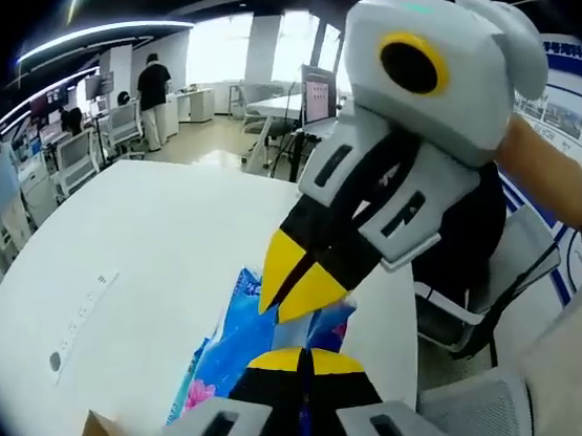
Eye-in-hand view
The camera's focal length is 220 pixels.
How far from the camera would you say point 357,103 is (centimeters)? Digits only. -> 10.2
Order point 218,216 and point 309,102 by distance to the camera: which is closest? -> point 218,216
In terms of depth, which comes first from the camera: point 246,389 or point 393,370? -> point 246,389
Give me the depth of point 137,222. Use centimeters. Digits only. -> 45.5
